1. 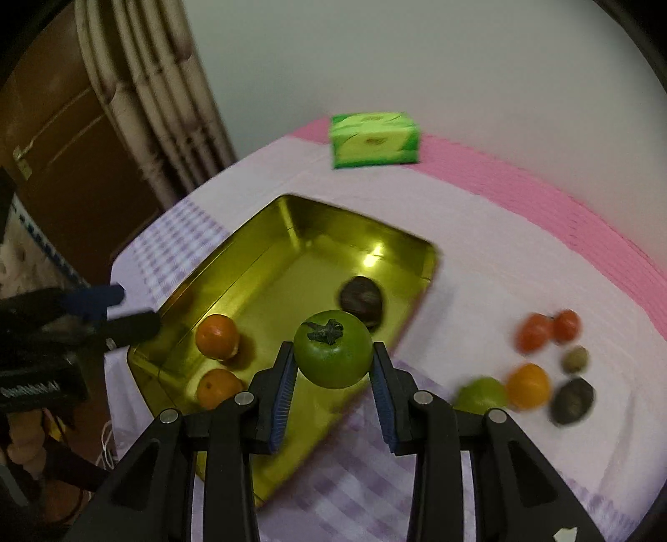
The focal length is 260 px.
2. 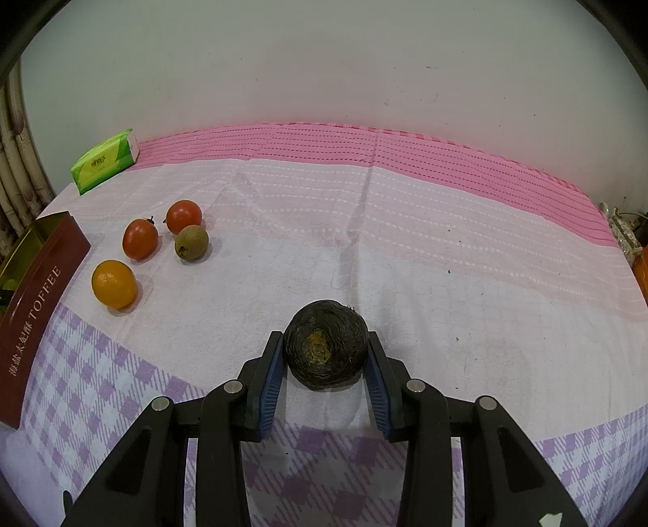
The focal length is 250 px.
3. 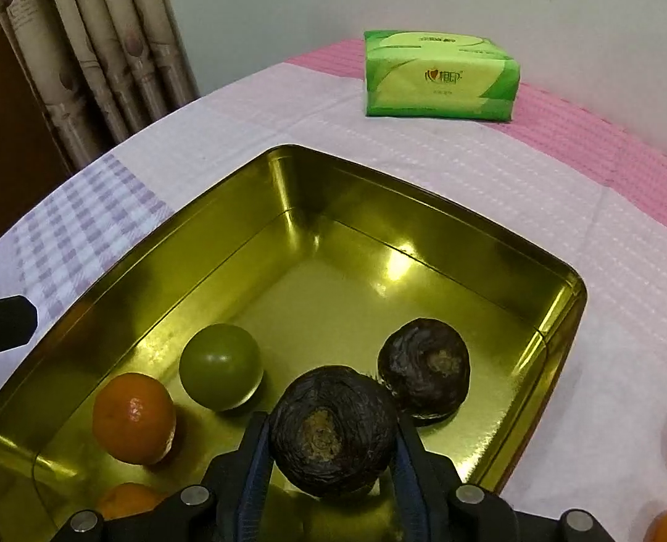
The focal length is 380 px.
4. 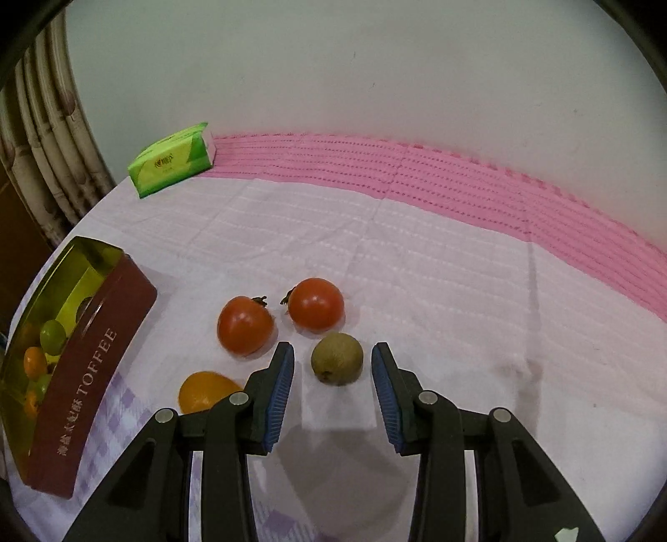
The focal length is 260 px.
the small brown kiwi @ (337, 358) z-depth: 119 millimeters
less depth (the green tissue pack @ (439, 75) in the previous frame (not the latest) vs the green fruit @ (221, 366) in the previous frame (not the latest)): the green fruit
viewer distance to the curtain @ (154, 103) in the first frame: 632 millimeters
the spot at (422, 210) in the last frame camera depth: 213 millimeters
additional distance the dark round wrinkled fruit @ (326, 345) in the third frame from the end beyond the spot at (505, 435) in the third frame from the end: 56 millimeters
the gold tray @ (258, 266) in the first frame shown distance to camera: 265 millimeters
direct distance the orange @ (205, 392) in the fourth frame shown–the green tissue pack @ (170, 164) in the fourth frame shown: 342 millimeters
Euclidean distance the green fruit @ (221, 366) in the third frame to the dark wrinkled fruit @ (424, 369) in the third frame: 78 millimeters
